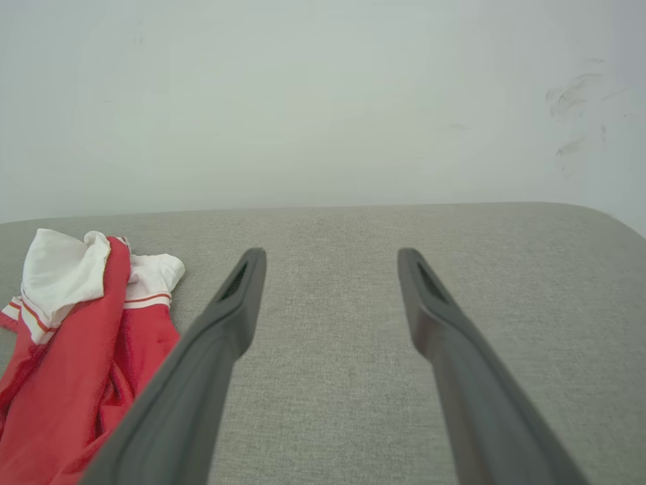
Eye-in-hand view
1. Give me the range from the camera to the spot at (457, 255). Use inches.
14.0
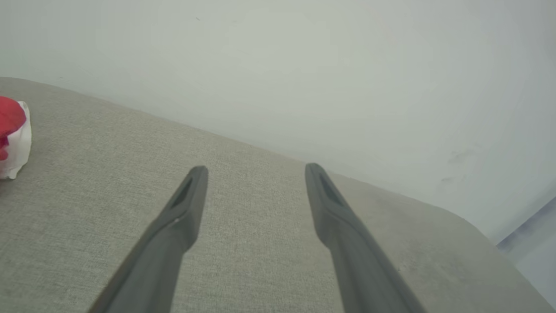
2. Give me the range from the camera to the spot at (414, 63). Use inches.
24.1
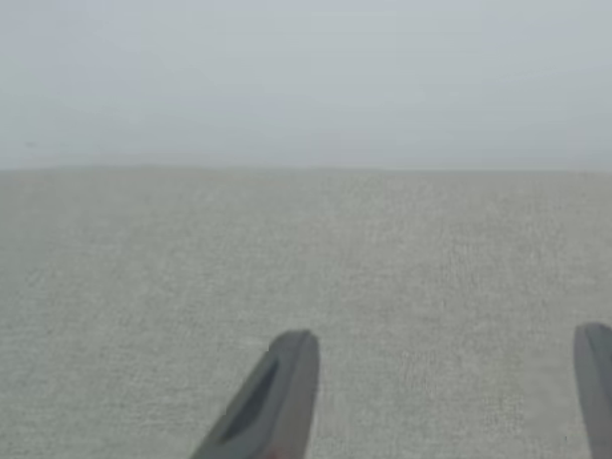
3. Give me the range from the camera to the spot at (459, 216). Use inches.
15.6
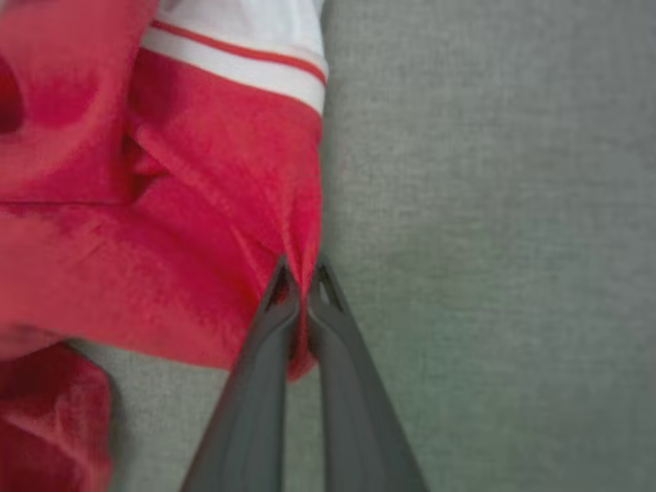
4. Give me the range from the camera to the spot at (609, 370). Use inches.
4.2
